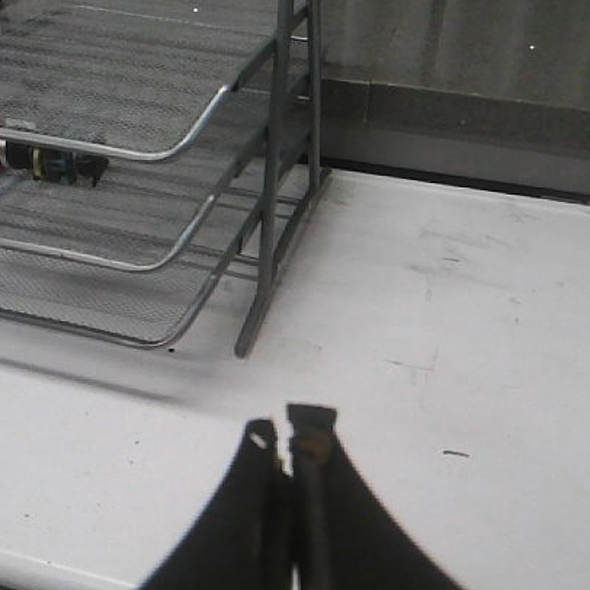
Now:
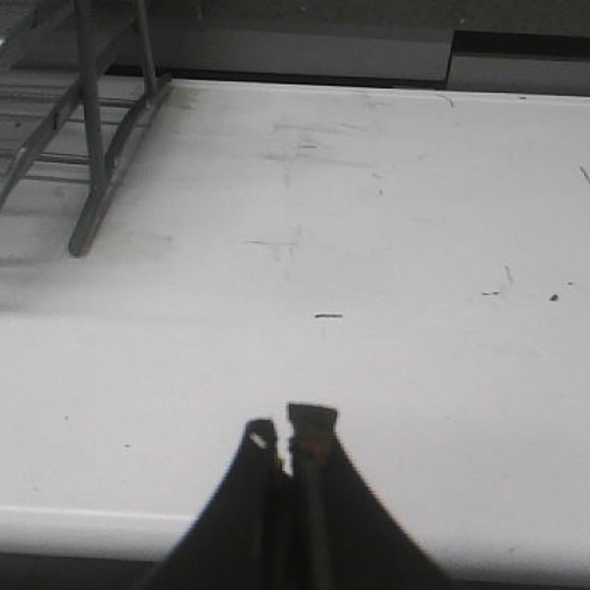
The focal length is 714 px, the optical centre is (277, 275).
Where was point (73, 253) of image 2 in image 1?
[238, 355]
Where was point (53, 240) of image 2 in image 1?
[221, 337]
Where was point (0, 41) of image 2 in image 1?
[210, 197]
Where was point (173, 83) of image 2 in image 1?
[332, 175]
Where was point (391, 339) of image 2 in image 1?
[512, 487]
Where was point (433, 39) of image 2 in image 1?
[587, 158]
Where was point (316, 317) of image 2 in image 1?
[444, 453]
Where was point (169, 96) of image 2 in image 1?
[327, 189]
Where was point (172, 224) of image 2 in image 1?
[322, 332]
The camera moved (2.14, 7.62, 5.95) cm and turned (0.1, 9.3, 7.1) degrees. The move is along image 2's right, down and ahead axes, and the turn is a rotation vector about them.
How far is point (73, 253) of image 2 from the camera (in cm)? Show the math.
Match in image 1: (238, 355)
Lens distortion: small
Corrected for the turn = (238, 355) rotated by (-0.1, -9.3, -7.1) degrees = (131, 370)
Disparity in y = 370 − 253 = 117 px
Pixels from centre = 370 − 275 = 95 px
Depth = (focal length × move down − pixels from centre × move ahead) ÷ disparity = (714 × 7.62 − 95 × 5.95) ÷ 117 = (5440.68 − 565.25) ÷ 117 = 4875.43 ÷ 117 = 41.7 cm
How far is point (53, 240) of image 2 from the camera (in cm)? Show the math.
Match in image 1: (221, 337)
Lens distortion: small
Corrected for the turn = (221, 337) rotated by (-0.1, -9.3, -7.1) degrees = (111, 354)
Disparity in y = 354 − 240 = 114 px
Pixels from centre = 354 − 275 = 79 px
Depth = (focal length × move down − pixels from centre × move ahead) ÷ disparity = (714 × 7.62 − 79 × 5.95) ÷ 114 = (5440.68 − 470.05) ÷ 114 = 4970.63 ÷ 114 = 43.6 cm
